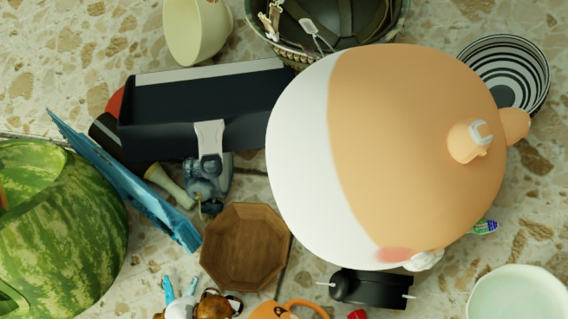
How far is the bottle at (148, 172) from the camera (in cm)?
113.6
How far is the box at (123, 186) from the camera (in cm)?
108.3
